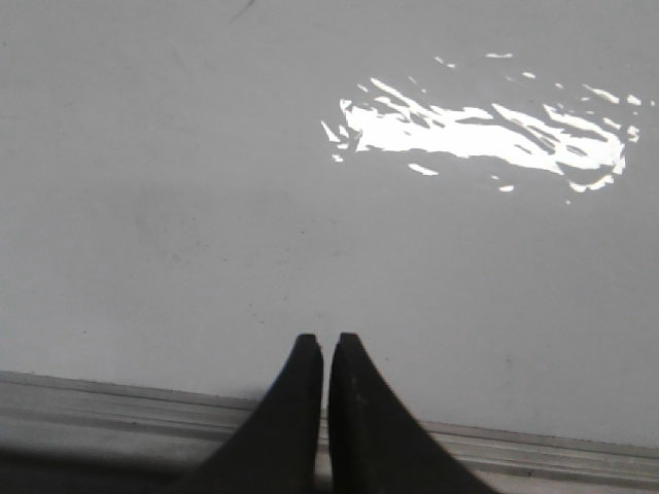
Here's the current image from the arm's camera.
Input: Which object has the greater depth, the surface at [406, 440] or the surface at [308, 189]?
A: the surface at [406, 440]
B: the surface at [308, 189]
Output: B: the surface at [308, 189]
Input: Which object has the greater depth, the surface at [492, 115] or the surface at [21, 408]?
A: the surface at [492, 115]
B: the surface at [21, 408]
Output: A: the surface at [492, 115]
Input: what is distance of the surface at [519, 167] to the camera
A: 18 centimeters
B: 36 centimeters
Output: A: 18 centimeters
